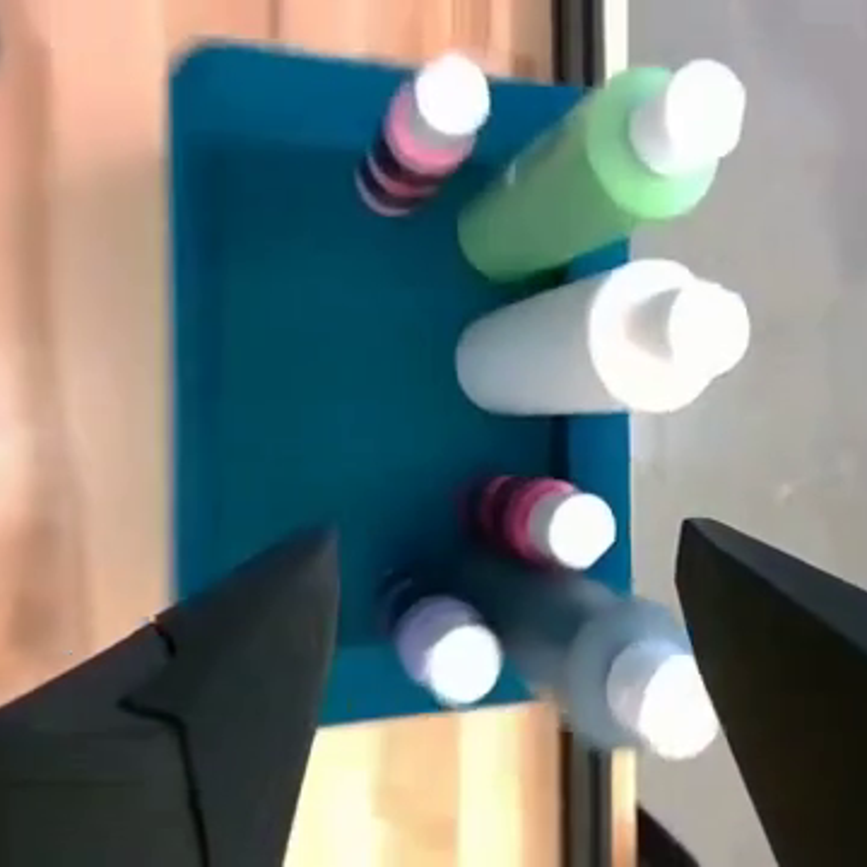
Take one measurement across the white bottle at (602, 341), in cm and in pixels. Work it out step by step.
True size ≈ 4.7 cm
Endpoints: (601, 276), (604, 414)
Apparent size = √((604 - 601)² + (414 - 276)²) = 138 px
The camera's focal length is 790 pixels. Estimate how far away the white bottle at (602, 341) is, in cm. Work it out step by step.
Distance from the camera = focal length × true size / apparent size = 790 × 4.7 / 138 = 26.9 cm
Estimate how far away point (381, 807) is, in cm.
36.9
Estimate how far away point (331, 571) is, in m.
0.10
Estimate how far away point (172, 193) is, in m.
0.28
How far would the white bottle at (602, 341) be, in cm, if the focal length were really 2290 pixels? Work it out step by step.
Distance from the camera = focal length × true size / apparent size = 2290 × 4.7 / 138 = 78.0 cm
